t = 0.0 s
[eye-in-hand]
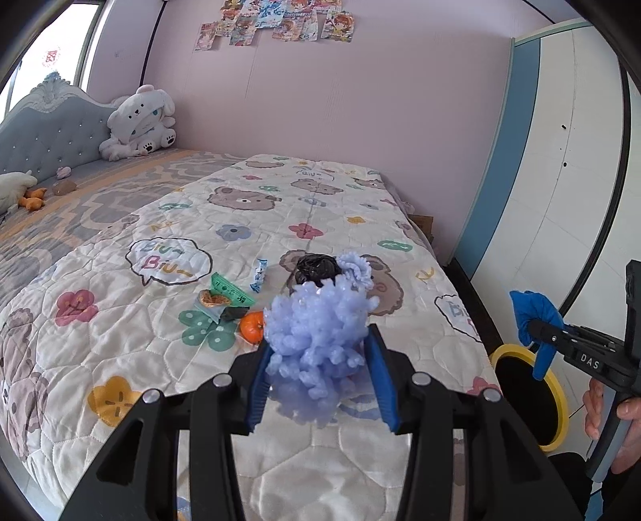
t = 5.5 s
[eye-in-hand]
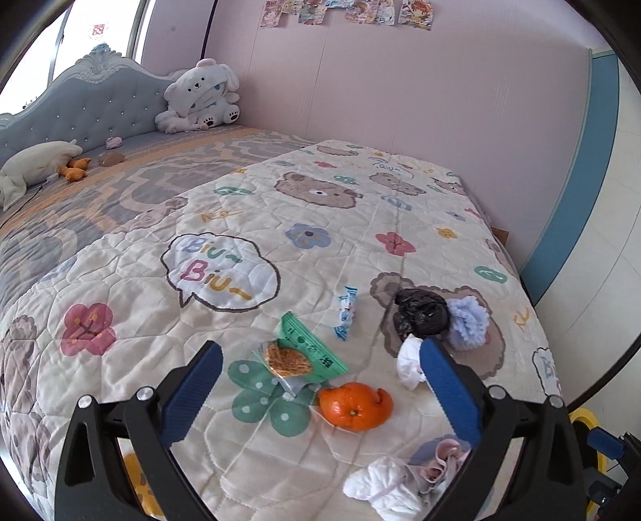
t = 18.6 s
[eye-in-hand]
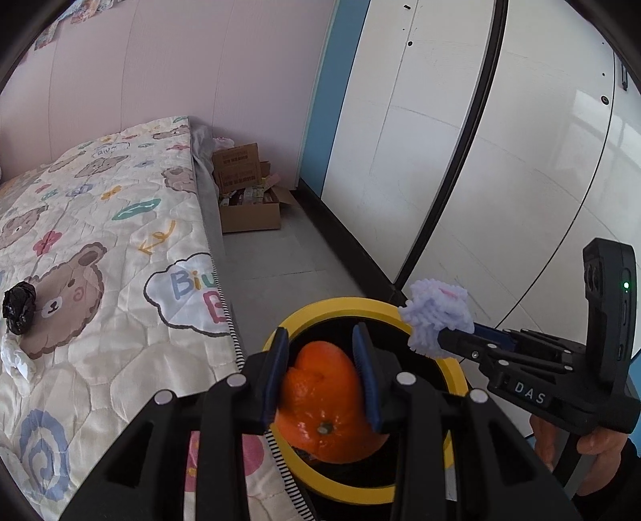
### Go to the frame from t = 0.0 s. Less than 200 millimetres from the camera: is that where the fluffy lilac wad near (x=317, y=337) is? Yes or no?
yes

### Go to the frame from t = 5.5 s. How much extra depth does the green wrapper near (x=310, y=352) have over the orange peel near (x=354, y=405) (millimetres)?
36

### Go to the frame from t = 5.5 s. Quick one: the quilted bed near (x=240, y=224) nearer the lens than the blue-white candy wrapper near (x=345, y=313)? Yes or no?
no

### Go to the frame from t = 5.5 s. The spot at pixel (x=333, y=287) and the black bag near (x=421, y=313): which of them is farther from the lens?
spot at pixel (x=333, y=287)

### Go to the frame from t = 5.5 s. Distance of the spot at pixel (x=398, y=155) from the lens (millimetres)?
1338

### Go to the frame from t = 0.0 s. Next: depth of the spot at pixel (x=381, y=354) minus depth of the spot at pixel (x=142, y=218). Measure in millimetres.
-412

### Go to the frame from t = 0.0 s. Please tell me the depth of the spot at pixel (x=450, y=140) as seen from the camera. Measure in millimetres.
1355

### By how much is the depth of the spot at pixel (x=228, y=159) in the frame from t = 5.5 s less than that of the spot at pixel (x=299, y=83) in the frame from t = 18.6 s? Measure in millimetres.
345

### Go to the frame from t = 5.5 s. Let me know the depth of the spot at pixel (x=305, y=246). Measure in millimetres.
400

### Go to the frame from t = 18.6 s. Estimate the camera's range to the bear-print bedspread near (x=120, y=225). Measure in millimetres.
328

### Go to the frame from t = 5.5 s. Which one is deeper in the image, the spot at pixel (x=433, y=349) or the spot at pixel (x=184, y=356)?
spot at pixel (x=184, y=356)

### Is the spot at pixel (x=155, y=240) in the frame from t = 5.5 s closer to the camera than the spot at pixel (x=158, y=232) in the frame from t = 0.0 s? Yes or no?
yes

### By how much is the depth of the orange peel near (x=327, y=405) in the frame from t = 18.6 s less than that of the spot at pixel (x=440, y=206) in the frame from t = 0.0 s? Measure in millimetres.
1541

